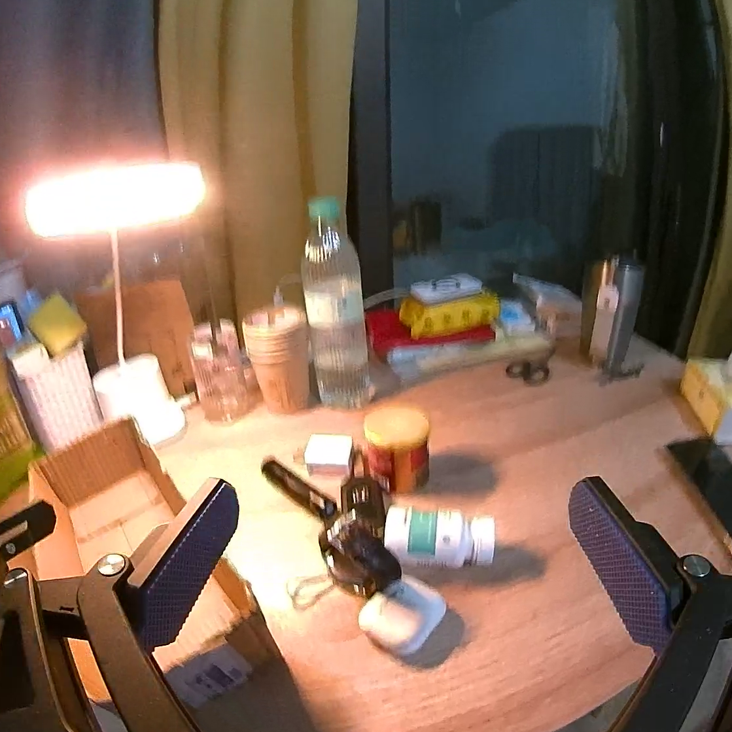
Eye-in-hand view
Prompt: Estimate the yellow lid seen at (393, 428)'s real width, not how big it looks in the image. (Unit: cm) Reply in plain English.
Response: Measured across, the yellow lid seen at (393, 428) comes to 5.5 cm.

Prompt: How far is the yellow lid seen at (393, 428) from where the picture was taken (cm)? Reply in plain English.
Response: In this image, the depth of the yellow lid seen at (393, 428) is roughly 33.4 cm.

Prompt: Tell me the distance from the viewpoint to the pill bottle seen at (440, 538). (Unit: cm) Reply in plain English.
Response: The pill bottle seen at (440, 538) sits 25.5 cm from the camera.

Prompt: Depth estimate for the box seen at (109, 490), please. (Unit: cm) Reply in plain English.
Response: From the viewpoint of this photo, the box seen at (109, 490) is 32.2 cm away.

